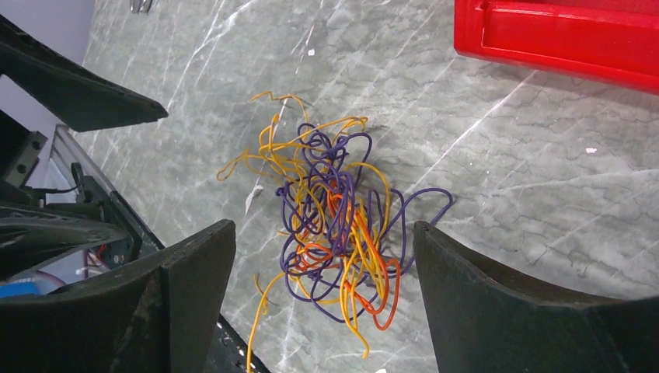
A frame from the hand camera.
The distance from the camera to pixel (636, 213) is 15.3 centimeters.
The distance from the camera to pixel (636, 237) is 15.3 centimeters.
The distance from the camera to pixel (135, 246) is 41.6 centimeters.
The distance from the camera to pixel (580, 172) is 16.6 centimeters.
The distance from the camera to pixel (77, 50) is 59.2 centimeters.
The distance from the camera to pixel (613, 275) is 15.6 centimeters.
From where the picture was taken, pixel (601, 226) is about 16.0 centimeters away.
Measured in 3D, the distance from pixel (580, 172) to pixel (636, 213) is 2.8 centimeters.
